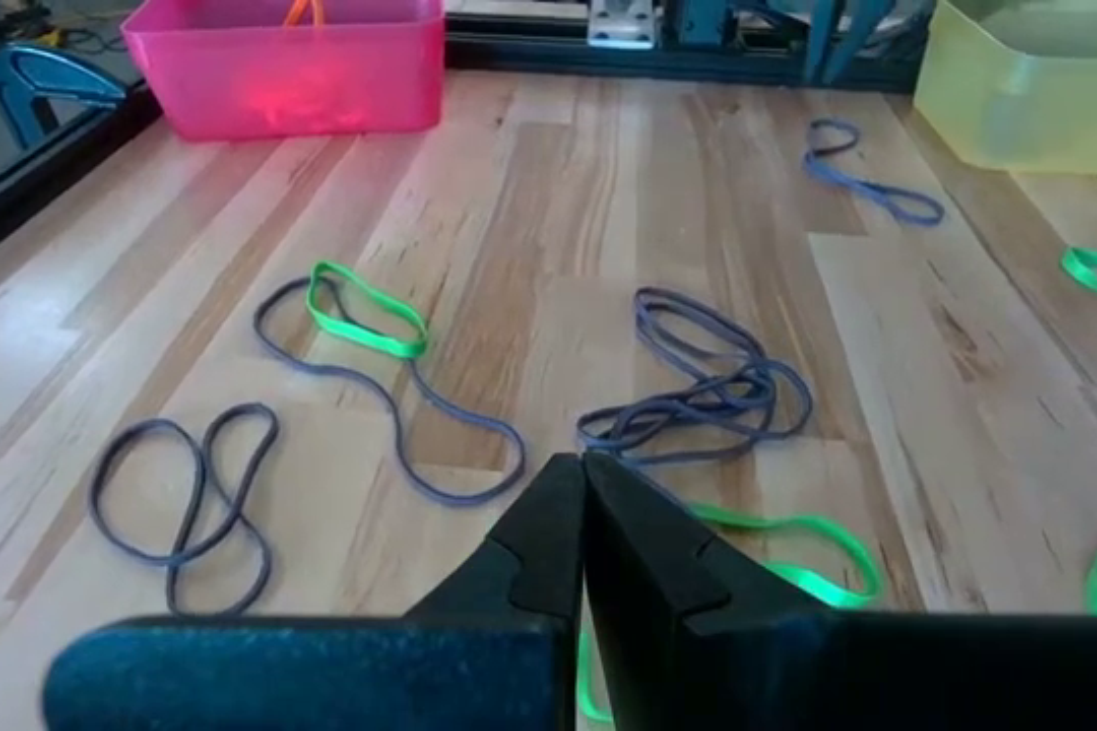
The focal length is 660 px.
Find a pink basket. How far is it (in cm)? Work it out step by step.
Pixel: (252, 78)
Edges: (141, 70), (441, 70)
Apparent size = 441 - 141 = 300 px
Real size ~ 17.2 cm
Distance = focal length * real size / apparent size = 660 * 17.2 / 300 = 37.8 cm
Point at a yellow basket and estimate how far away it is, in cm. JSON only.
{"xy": [1043, 94], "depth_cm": 35.0}
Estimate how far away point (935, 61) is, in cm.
42.4
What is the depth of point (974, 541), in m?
0.209
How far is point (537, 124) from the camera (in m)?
0.433
